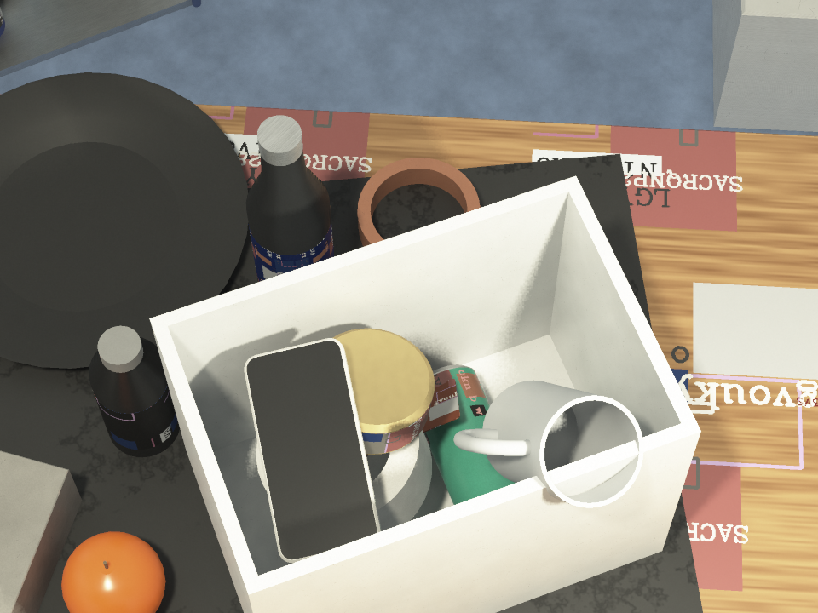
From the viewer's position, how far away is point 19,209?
1542 mm

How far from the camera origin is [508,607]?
139.2 cm

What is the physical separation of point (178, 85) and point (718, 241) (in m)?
1.327

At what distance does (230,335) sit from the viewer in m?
1.295

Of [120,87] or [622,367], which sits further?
[120,87]

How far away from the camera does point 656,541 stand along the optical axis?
1.386 meters

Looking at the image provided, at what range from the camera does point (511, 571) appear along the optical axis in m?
1.322

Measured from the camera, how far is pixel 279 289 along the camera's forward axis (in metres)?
1.266

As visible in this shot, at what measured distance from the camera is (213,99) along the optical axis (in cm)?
269.2

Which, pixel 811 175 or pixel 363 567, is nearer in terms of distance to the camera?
pixel 363 567

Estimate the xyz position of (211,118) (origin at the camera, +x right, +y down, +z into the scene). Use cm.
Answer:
(-15.9, -15.1, 156.0)

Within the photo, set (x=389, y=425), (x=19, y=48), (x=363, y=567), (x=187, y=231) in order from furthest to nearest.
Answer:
(x=19, y=48) > (x=187, y=231) > (x=389, y=425) > (x=363, y=567)

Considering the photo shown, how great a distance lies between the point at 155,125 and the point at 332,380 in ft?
1.255

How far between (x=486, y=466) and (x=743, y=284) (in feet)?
0.905

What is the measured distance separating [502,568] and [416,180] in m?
0.373

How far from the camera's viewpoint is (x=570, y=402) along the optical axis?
1.193m

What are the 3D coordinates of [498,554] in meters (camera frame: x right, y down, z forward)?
(0.059, 0.164, 1.280)
